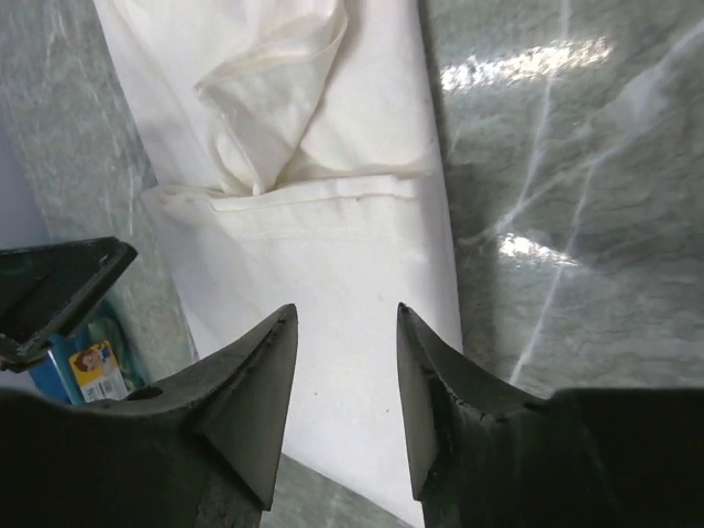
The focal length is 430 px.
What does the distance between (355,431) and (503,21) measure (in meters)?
0.233

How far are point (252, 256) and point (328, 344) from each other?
71 mm

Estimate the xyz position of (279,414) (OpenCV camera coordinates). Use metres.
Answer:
(-0.022, 0.042, 0.120)

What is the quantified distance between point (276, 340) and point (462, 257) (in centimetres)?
10.2

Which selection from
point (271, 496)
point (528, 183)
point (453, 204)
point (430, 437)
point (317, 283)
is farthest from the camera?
point (317, 283)

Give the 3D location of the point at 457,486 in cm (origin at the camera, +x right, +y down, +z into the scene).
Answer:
(1.4, 3.3, 6.2)

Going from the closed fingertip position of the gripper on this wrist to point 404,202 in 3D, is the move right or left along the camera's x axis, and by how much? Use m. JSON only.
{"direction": "right", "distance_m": 0.023}

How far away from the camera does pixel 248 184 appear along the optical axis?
25.0 cm

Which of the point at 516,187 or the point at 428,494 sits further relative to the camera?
the point at 516,187

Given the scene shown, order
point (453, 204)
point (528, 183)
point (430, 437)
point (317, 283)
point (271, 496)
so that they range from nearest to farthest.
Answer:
point (430, 437) < point (271, 496) < point (528, 183) < point (453, 204) < point (317, 283)

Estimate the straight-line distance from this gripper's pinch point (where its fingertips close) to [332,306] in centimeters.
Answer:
9.0

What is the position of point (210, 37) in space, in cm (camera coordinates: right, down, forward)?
(-7.5, -11.2, 21.5)

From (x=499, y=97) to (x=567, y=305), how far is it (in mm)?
82

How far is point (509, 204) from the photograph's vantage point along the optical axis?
0.166m

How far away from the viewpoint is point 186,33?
22.4 cm

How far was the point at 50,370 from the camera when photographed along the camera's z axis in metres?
0.517

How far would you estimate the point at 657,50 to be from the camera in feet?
0.399

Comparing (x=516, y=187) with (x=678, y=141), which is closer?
(x=678, y=141)

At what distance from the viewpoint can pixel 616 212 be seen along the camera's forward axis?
0.144 metres

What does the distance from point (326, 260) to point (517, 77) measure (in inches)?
4.87

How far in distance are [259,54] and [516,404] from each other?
0.608 feet

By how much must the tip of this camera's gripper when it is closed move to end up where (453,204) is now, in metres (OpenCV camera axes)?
(0.044, -0.043, 0.033)

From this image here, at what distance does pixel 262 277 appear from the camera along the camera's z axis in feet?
0.888

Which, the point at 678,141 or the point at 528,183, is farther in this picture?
the point at 528,183

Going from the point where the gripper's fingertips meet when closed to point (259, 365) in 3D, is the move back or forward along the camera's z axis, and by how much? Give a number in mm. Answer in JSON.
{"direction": "back", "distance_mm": 52}

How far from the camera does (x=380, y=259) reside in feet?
0.663

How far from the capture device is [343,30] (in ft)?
0.584
